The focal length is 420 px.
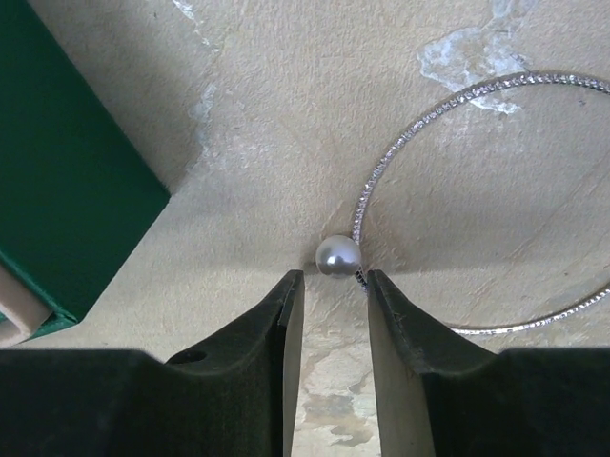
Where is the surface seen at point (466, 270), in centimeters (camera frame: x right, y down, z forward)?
(6.1, 1.6, 15.0)

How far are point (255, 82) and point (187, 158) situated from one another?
34mm

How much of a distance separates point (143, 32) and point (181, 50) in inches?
0.42

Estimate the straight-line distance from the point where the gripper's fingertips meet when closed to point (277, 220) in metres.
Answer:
0.029

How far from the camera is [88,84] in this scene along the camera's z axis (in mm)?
125

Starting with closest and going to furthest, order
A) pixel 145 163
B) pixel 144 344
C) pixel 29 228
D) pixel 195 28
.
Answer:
pixel 29 228
pixel 195 28
pixel 145 163
pixel 144 344

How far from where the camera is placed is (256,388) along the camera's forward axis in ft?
0.219

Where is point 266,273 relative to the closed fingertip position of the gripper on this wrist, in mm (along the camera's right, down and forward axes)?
(-25, 0, 10)

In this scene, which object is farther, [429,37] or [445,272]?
[445,272]

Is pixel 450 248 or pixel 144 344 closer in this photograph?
pixel 450 248

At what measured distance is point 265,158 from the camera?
5.25 inches

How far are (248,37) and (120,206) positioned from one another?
59mm

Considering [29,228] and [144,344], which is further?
[144,344]

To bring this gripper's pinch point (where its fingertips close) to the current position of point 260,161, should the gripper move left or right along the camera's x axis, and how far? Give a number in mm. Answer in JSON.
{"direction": "left", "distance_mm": 25}

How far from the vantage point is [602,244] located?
5.46 inches

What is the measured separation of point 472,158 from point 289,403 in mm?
90

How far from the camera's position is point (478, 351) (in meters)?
0.073

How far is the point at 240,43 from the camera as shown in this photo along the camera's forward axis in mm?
115

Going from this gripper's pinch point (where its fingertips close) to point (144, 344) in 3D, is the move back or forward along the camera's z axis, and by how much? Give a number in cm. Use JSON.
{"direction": "forward", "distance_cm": 3.9}

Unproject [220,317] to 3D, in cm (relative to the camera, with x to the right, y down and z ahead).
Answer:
(-3.5, 3.7, 17.5)

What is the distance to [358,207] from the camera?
140 millimetres

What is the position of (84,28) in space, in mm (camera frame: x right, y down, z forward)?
(-59, -54, 117)

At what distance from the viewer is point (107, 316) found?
180 millimetres

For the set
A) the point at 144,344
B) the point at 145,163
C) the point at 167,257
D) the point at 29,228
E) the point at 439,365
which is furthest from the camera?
the point at 144,344

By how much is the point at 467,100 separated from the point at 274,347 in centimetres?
8.7

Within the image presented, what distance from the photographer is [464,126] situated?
121 mm

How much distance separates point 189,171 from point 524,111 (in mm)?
106
